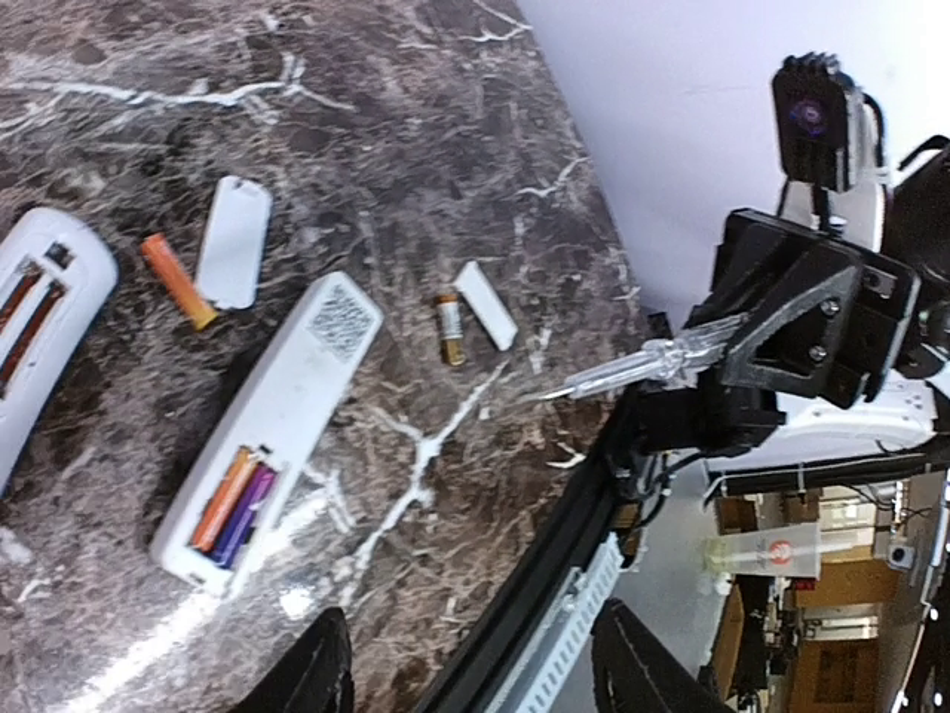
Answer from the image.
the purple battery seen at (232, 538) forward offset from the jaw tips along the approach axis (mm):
65
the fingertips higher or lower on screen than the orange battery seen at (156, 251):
lower
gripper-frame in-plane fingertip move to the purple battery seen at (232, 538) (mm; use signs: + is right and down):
(-89, 44)
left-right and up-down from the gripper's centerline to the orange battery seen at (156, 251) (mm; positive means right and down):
(-123, -55)
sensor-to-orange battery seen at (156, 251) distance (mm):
173
